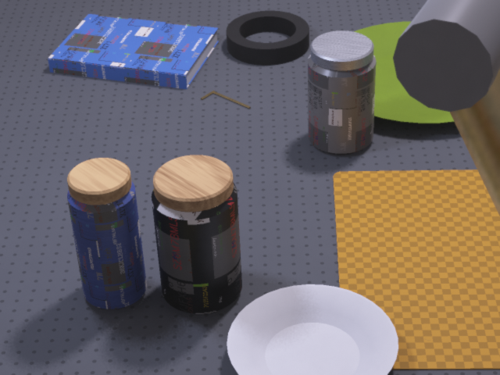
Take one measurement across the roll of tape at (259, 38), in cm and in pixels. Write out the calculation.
Actual size: about 10.8 cm
Edges: (226, 38), (308, 38)
Size in the image = 308 - 226 = 82 px
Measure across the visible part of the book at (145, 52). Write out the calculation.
Actual size: about 19.4 cm
Edges: (62, 43), (206, 59)
Size in the image = sqrt((206 - 62)^2 + (59 - 43)^2) = 145 px
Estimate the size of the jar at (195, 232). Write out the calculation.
Actual size: about 14.9 cm
Edges: (191, 155), (201, 313)
Size in the image = sqrt((201 - 191)^2 + (313 - 155)^2) = 158 px
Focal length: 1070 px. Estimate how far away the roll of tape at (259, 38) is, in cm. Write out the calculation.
Depth = focal length * actual size / size in the image = 1070 * 10.8 / 82 = 140.9 cm
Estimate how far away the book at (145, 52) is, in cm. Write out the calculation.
Depth = focal length * actual size / size in the image = 1070 * 19.4 / 145 = 143.2 cm
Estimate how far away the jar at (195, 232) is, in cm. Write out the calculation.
Depth = focal length * actual size / size in the image = 1070 * 14.9 / 158 = 100.9 cm
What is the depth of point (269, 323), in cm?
97.8
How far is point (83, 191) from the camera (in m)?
0.936
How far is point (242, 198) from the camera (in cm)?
115.5
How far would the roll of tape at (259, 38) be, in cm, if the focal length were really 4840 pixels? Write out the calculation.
Depth = focal length * actual size / size in the image = 4840 * 10.8 / 82 = 637.5 cm
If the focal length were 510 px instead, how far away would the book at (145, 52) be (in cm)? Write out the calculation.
Depth = focal length * actual size / size in the image = 510 * 19.4 / 145 = 68.2 cm
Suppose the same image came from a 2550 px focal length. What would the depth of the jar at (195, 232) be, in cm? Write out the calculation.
Depth = focal length * actual size / size in the image = 2550 * 14.9 / 158 = 240.5 cm
